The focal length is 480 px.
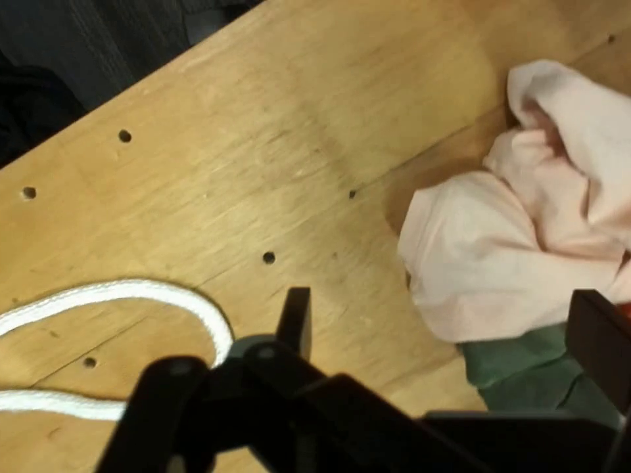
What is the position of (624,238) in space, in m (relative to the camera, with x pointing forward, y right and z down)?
(0.272, 0.182, 0.001)

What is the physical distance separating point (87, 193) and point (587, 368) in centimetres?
33.9

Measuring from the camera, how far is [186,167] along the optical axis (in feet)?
1.169

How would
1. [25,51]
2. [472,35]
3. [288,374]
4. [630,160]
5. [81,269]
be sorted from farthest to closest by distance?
[25,51] → [81,269] → [472,35] → [630,160] → [288,374]

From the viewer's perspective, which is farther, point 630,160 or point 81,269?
point 81,269

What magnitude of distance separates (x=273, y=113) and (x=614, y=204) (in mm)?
228

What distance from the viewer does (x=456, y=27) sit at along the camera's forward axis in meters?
0.330

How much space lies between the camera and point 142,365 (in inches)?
15.14

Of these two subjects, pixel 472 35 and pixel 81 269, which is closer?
pixel 472 35

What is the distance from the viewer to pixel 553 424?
9.1 centimetres

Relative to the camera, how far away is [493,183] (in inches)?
12.00

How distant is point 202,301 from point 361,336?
12.4 centimetres

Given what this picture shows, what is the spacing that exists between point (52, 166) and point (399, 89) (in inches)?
9.99

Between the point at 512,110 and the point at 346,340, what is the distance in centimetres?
20.7

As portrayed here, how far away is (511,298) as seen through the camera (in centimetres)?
29.2

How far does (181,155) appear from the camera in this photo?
13.97 inches

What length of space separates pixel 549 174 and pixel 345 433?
0.810 feet

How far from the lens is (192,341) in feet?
1.247

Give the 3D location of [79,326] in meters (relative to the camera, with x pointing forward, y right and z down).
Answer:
(0.380, -0.178, 0.069)

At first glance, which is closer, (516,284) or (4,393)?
(516,284)

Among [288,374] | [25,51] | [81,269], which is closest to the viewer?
[288,374]

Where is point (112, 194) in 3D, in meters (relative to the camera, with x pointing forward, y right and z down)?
(0.362, -0.146, -0.030)

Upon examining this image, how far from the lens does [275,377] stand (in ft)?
0.351
